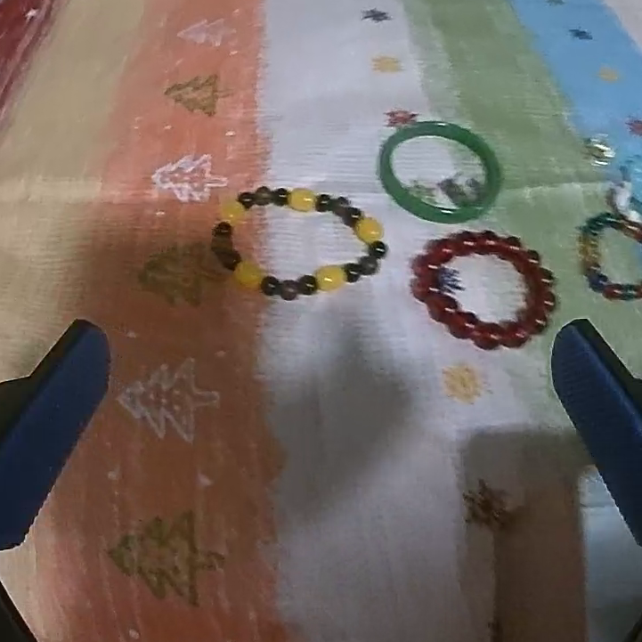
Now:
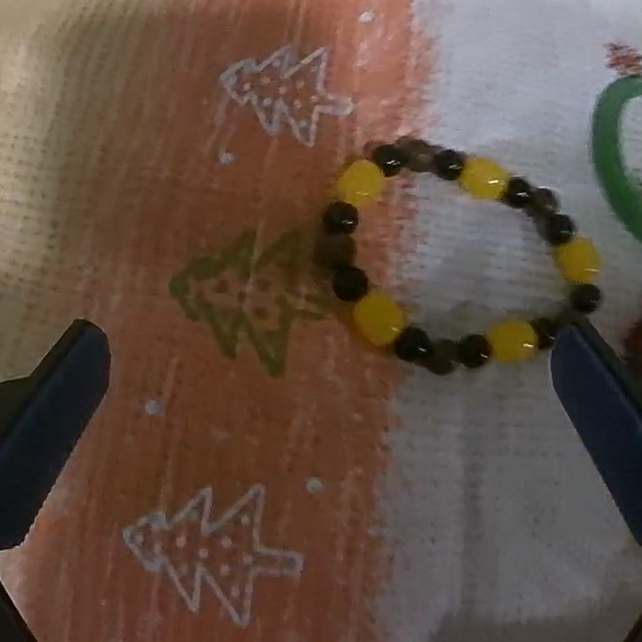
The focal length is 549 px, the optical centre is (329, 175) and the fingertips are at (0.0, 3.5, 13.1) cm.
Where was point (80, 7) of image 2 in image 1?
[67, 152]
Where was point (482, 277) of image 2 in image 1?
[310, 248]
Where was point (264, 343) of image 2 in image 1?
[188, 294]
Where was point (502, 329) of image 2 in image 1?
[324, 271]
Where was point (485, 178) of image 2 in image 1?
[303, 198]
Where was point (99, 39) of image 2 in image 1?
[83, 167]
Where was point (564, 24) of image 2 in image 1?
[357, 107]
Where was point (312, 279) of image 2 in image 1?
[210, 261]
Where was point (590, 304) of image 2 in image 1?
[381, 252]
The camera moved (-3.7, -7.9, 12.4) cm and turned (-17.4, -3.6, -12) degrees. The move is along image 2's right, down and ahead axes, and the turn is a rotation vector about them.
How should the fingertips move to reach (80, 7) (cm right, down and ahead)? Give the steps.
Same point in image 1: (67, 152)
Lens distortion: too large to triangulate
Depth ~ 17.5 cm
Right of the camera ~ -8.9 cm
Down from the camera ~ -6.0 cm
From the fingertips = (right, down, depth) - fingertips = (-8.9, -6.0, 17.5) - (0.0, 3.5, 13.1) = (-8.9, -9.5, 4.4) cm
Between the fingers? no
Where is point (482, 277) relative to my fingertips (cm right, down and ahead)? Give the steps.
Same point in image 1: (310, 248)
Lens distortion: small
Without the rotation = (310, 248) rotated by (17.4, 3.6, 12) degrees = (347, 79)
Parallax in y = 79 - 277 = -198 px
Pixels from centre = 79 - 175 = -96 px
Depth = (focal length * move down - pixels from centre * move ahead) / parallax = (549 * (-7.9) - (-96) * 12.4) / (-198) = (-4337.1 - (-1190.4)) / (-198) = -3146.7 / (-198) = 15.9 cm
Right of the camera ~ 4.6 cm
Down from the camera ~ 3.1 cm
From the fingertips = (right, down, depth) - fingertips = (4.6, 3.1, 15.9) - (0.0, 3.5, 13.1) = (4.6, -0.4, 2.8) cm
Between the fingers? no
